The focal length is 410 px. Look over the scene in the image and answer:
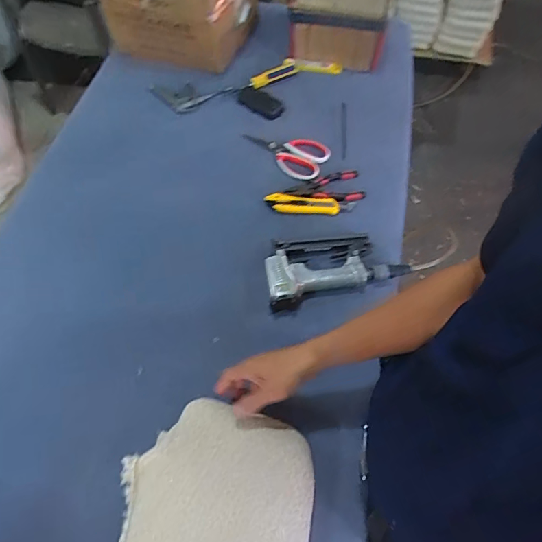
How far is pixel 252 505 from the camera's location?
1.705 feet

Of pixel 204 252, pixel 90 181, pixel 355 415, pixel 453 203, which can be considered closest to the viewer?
pixel 355 415

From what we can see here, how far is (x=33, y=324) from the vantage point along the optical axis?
2.511 ft

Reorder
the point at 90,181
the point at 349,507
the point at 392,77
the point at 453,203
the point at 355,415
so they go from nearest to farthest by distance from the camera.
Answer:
the point at 349,507, the point at 355,415, the point at 90,181, the point at 392,77, the point at 453,203

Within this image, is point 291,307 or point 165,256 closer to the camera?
point 291,307

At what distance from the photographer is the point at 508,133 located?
1.76 m

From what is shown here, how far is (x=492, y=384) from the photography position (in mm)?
266

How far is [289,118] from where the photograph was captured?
0.91 metres

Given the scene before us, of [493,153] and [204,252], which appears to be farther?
[493,153]

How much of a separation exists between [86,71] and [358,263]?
6.271 feet

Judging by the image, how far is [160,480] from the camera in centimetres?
53.7

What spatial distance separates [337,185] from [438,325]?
0.43 m

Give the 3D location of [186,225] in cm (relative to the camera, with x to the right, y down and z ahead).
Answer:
(-16.0, -8.7, 78.7)

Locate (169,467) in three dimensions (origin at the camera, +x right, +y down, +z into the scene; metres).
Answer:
(-0.134, 0.258, 0.544)

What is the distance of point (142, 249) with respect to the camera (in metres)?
0.80

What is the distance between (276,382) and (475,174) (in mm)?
1568

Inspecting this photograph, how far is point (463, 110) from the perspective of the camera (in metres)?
1.82

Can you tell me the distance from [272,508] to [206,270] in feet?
1.35

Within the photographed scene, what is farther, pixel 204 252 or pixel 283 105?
pixel 283 105

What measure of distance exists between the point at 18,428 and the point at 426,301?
72.4 centimetres

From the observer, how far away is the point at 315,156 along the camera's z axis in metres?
0.85

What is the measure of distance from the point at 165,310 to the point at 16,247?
298 millimetres

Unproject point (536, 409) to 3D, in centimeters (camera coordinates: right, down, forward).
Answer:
(14.9, 7.8, 23.2)
